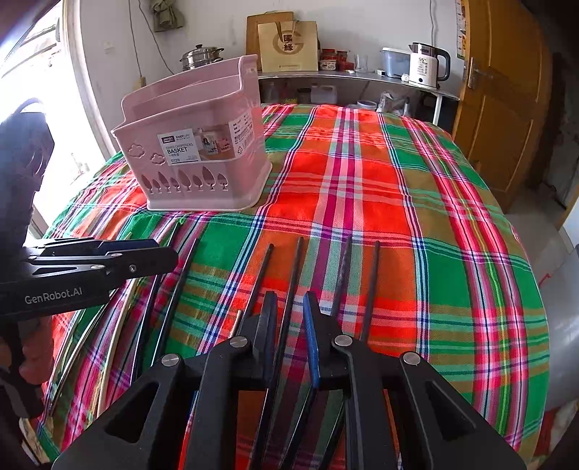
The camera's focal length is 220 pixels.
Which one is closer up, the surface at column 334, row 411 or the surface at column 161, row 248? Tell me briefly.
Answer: The surface at column 334, row 411 is closest.
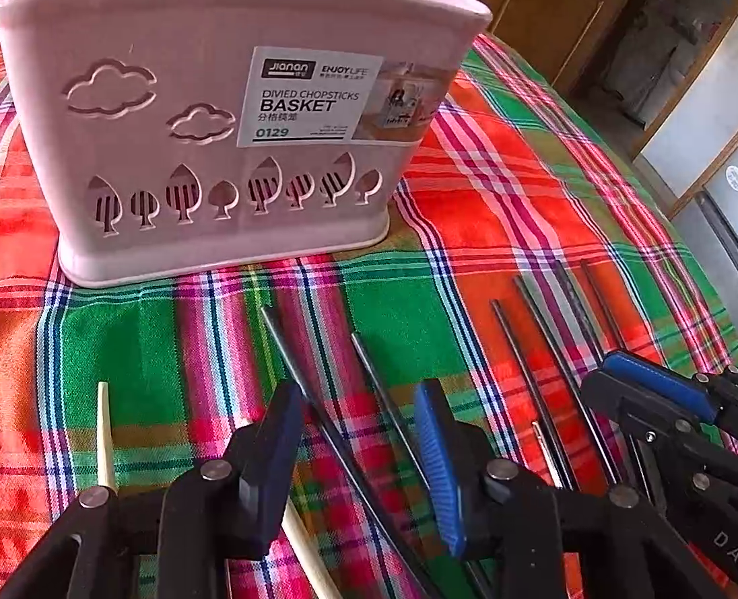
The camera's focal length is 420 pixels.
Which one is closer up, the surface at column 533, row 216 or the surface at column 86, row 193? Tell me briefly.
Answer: The surface at column 86, row 193 is closest.
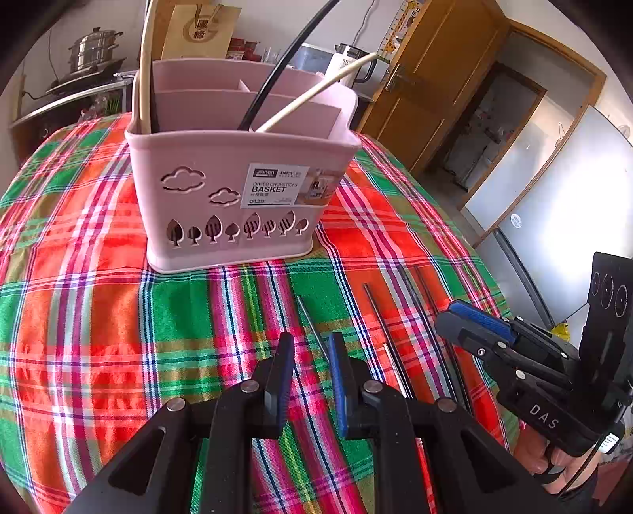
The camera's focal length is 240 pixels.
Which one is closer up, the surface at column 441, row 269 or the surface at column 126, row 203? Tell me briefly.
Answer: The surface at column 126, row 203 is closest.
